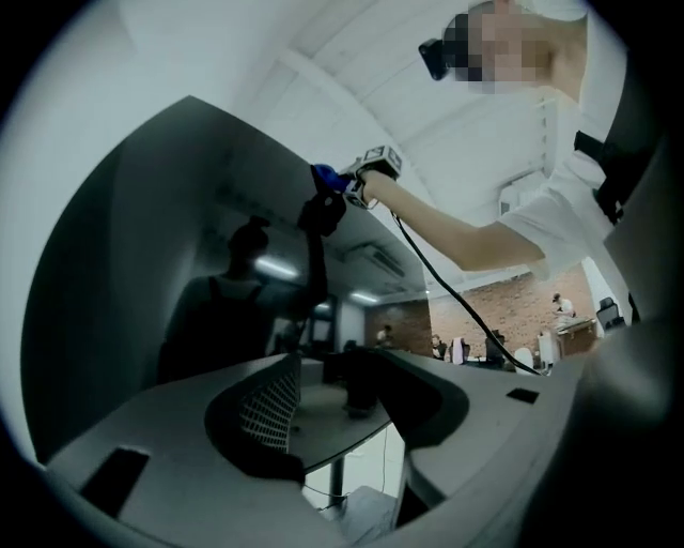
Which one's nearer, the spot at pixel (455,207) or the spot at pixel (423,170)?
spot at pixel (423,170)
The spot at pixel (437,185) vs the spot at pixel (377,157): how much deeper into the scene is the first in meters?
1.33
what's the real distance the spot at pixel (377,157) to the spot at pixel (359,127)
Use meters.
1.32
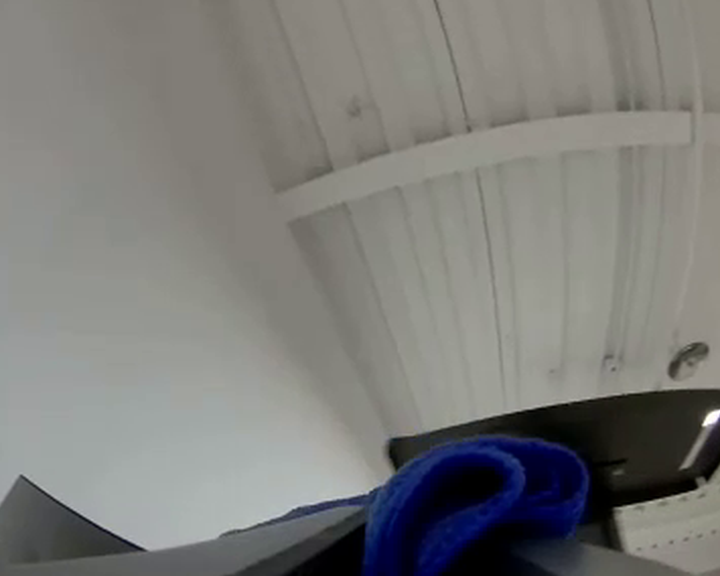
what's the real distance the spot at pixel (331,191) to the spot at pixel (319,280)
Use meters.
0.43
